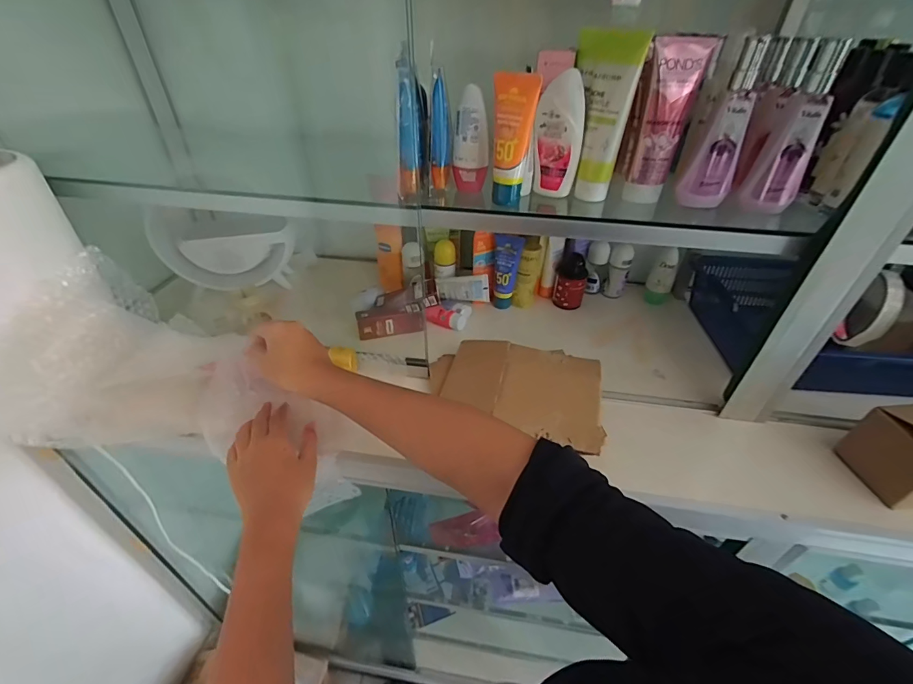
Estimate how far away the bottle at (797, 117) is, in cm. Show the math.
Endpoints: (852, 38), (755, 212)
Actual size ≈ 20.7 cm
Size in pixels = sqrt((852 - 755)^2 + (212 - 38)^2) = 199 px
Focal length ≈ 410 px
Depth = focal length * actual size / size in pixels = 410 * 20.7 / 199 = 42.6 cm
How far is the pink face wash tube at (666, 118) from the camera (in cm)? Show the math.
Endpoints: (690, 35), (624, 199)
Actual size ≈ 19.4 cm
Size in pixels = sqrt((690 - 624)^2 + (199 - 35)^2) = 177 px
Depth = focal length * actual size / size in pixels = 410 * 19.4 / 177 = 44.9 cm
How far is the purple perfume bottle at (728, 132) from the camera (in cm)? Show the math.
Endpoints: (770, 35), (687, 206)
Actual size ≈ 20.1 cm
Size in pixels = sqrt((770 - 687)^2 + (206 - 35)^2) = 190 px
Depth = focal length * actual size / size in pixels = 410 * 20.1 / 190 = 43.4 cm
